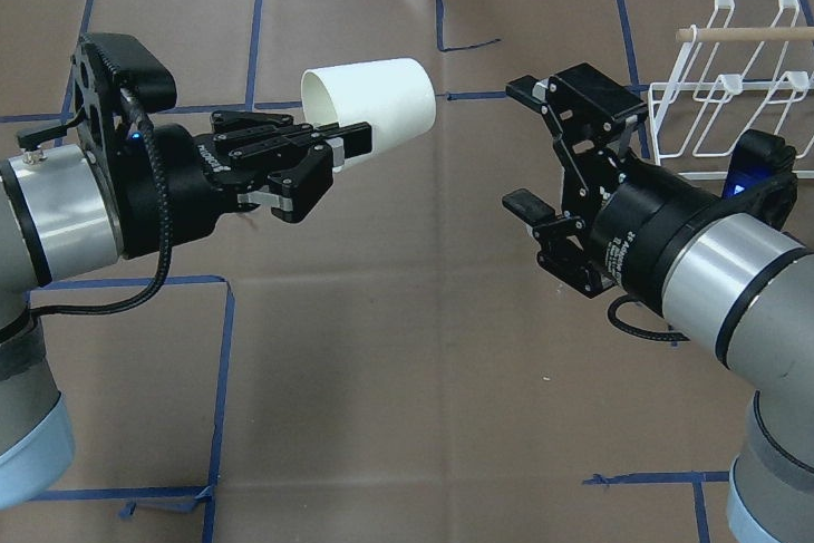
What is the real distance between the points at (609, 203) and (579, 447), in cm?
40.7
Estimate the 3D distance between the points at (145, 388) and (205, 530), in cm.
17.1
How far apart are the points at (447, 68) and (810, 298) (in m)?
0.705
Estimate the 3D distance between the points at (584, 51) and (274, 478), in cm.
64.5
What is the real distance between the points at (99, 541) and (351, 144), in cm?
51.0
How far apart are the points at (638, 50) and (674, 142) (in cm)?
14.5
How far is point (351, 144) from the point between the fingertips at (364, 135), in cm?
2.3
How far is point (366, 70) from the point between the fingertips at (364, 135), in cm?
5.8
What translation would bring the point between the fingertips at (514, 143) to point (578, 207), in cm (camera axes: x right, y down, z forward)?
3.5, 5.1, -5.3
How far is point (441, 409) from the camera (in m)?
0.820
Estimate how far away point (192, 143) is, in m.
0.470
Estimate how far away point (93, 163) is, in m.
0.450
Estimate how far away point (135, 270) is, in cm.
90.8
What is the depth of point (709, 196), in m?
0.437
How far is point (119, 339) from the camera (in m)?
0.870
